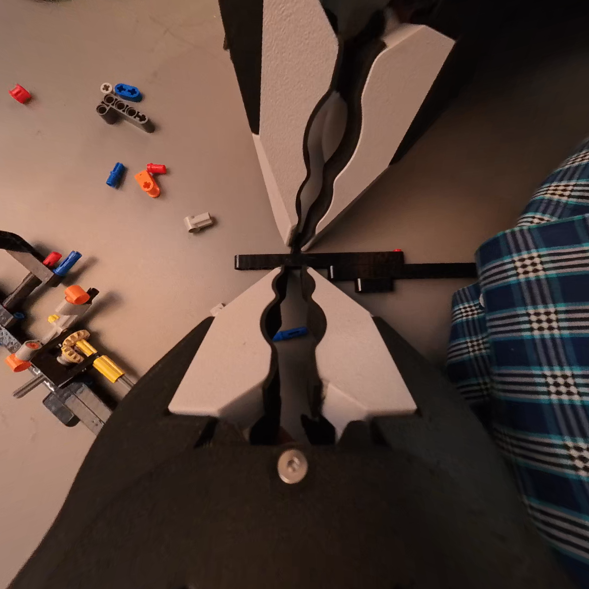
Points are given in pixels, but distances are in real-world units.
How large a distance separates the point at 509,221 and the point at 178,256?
0.213 metres

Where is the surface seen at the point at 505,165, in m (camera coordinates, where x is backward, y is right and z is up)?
(-0.163, 0.139, 0.085)

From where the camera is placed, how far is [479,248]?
10.7 centimetres

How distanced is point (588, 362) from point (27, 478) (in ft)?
0.866

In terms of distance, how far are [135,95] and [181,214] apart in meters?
0.082

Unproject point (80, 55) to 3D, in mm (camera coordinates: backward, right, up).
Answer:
(-163, -141, 157)

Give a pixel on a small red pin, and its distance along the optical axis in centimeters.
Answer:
(397, 250), 15.4 centimeters

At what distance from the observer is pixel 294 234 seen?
0.139 m

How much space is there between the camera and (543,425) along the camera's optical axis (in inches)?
3.07

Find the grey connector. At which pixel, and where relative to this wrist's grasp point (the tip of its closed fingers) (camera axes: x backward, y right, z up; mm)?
(198, 221), offset (3, -58, 28)

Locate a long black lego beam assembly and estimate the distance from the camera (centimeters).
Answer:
(366, 264), 15.2 centimeters

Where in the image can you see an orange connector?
(148, 183)

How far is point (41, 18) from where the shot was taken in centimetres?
16.4

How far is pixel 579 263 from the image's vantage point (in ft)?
0.269

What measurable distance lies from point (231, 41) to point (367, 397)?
0.114m

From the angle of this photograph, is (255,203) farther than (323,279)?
Yes

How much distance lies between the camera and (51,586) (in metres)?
0.036

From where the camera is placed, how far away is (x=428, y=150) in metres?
0.163

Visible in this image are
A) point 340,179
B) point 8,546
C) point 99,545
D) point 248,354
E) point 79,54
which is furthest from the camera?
point 79,54

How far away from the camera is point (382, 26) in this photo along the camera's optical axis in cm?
8.7

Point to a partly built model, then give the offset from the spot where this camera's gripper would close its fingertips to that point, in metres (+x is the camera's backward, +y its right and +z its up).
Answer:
[73, 357], offset (0.018, -0.120, -0.049)

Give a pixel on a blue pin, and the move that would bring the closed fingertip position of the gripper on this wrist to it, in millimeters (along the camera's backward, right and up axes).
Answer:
(114,174), offset (0, -110, 58)

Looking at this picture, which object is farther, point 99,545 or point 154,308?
point 154,308
